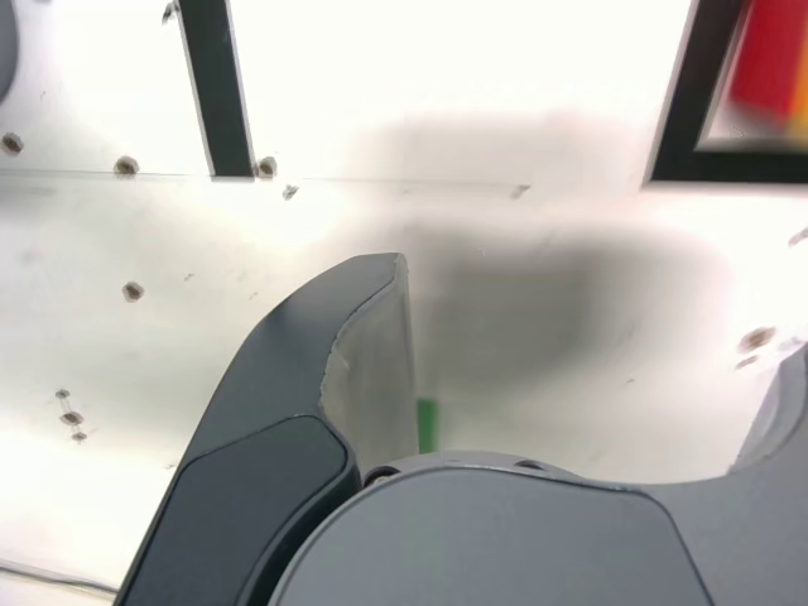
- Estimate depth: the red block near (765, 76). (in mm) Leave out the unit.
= 184
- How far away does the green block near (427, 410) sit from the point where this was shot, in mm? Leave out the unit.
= 283
